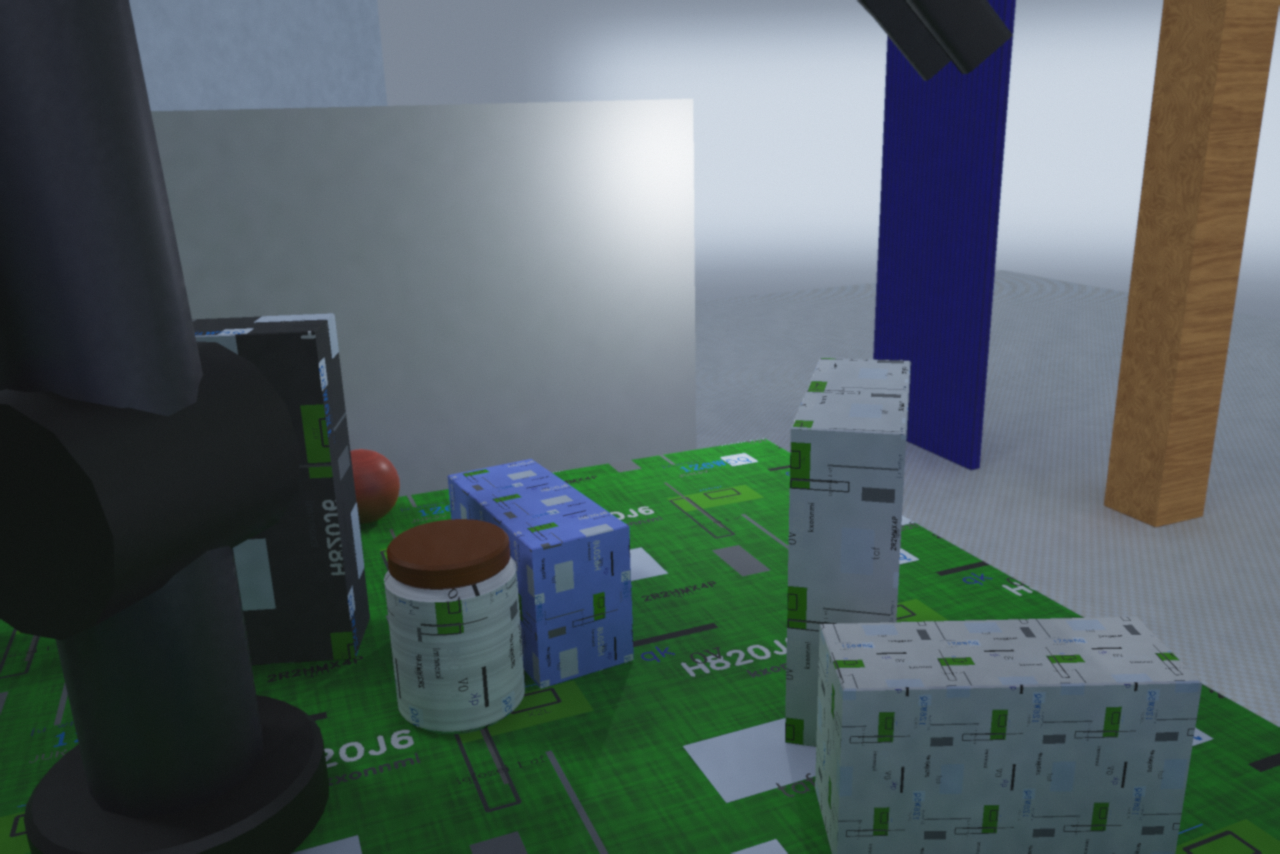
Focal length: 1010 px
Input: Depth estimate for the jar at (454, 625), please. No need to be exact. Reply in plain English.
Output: Close to 567mm.
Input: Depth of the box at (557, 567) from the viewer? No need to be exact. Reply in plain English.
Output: 621mm or so.
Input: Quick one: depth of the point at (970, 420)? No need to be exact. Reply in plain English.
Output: Maybe 2910mm.
